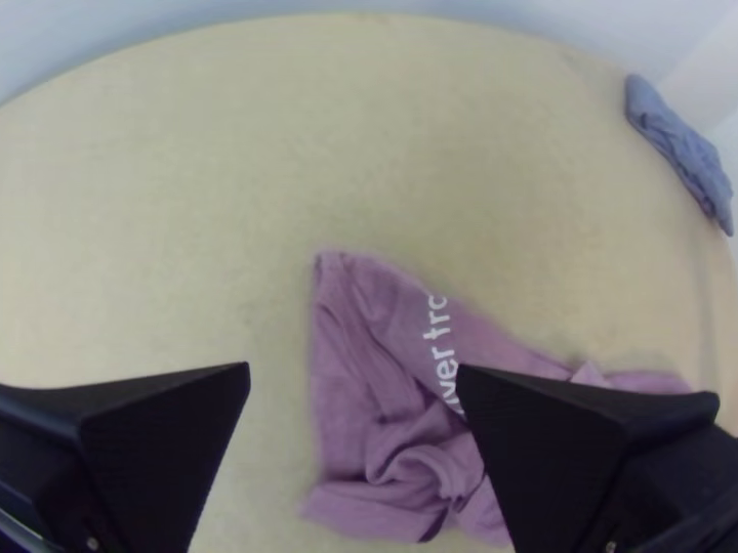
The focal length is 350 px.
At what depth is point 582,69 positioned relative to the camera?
0.394m

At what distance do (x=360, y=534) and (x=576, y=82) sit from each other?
558mm

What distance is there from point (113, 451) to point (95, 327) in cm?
20.5

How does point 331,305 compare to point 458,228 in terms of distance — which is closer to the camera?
point 331,305

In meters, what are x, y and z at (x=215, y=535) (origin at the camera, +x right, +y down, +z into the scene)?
(-0.098, 0.170, 0.169)

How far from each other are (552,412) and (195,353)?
0.205 metres

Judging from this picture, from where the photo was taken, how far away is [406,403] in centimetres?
20.6

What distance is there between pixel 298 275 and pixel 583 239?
0.851ft

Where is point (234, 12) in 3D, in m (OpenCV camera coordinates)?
(-0.148, -0.302, 0.297)

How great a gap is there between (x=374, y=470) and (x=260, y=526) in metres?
0.086

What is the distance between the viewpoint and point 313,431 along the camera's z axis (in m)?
0.203

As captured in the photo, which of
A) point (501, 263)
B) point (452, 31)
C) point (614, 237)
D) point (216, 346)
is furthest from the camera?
point (452, 31)

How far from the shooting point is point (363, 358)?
0.208 m

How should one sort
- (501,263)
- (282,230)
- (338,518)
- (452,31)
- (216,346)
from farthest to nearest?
(452,31) > (501,263) > (282,230) > (216,346) > (338,518)

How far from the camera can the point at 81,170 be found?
0.214m

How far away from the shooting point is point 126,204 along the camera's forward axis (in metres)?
0.216

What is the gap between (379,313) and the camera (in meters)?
0.213

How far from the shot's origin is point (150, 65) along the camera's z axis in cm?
25.4

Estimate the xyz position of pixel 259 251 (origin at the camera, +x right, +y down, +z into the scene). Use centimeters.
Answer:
(-7.2, -1.7, 22.7)

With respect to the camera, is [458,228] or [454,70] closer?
[458,228]

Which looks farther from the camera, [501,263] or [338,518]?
[501,263]

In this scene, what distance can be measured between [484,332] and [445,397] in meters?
0.054

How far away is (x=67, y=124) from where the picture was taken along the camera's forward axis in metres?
0.221
